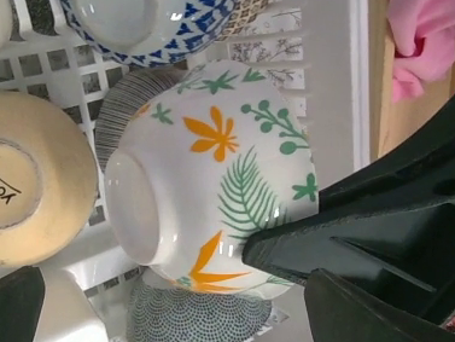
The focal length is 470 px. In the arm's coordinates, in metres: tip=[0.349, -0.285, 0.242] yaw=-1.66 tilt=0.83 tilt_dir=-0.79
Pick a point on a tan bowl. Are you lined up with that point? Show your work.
Tan bowl: pixel (5, 171)
Where the gripper would land if lowered straight down: (34, 193)
Offset right in the picture ≈ -0.013 m
Offset up in the picture ≈ 0.013 m
Picture right, in the arm's axes = (cos(yaw), sin(yaw)) = (cos(-1.66), sin(-1.66)) = (-0.089, -0.996)
Picture up, in the arm's axes = (-sin(yaw), cos(yaw)) = (0.996, -0.089)
Move = offset right · picture right + offset up · picture up = -0.013 · (-0.089, -0.996) + 0.013 · (0.996, -0.089) = (0.014, 0.012) m
New position = tip + move = (0.349, -0.285) + (0.014, 0.012) = (0.363, -0.273) m
Length of the move = √(0.014² + 0.012²) = 0.018 m
Lined up (within 0.02 m)? 0.018 < 0.02, so yes
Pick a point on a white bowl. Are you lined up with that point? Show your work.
White bowl: pixel (209, 169)
Where the gripper would land if lowered straight down: (34, 193)
Offset right in the picture ≈ 0.038 m
Offset up in the picture ≈ 0.024 m
Picture right, in the arm's axes = (cos(yaw), sin(yaw)) = (cos(-1.66), sin(-1.66)) = (-0.089, -0.996)
Picture up, in the arm's axes = (-sin(yaw), cos(yaw)) = (0.996, -0.089)
Move = offset right · picture right + offset up · picture up = 0.038 · (-0.089, -0.996) + 0.024 · (0.996, -0.089) = (0.021, -0.040) m
New position = tip + move = (0.349, -0.285) + (0.021, -0.040) = (0.370, -0.325) m
Length of the move = √(0.021² + (-0.040)²) = 0.045 m
Lined up (within 0.02 m)? 0.045 ≥ 0.02, so no
